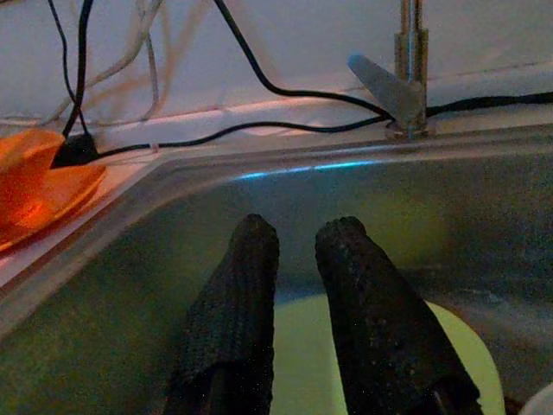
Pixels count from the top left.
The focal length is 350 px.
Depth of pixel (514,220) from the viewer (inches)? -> 11.6in
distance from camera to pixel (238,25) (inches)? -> 14.4in
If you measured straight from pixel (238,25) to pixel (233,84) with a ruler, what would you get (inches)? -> 2.5in
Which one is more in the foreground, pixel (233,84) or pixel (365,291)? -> pixel (365,291)
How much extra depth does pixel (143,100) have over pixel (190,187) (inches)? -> 3.9in
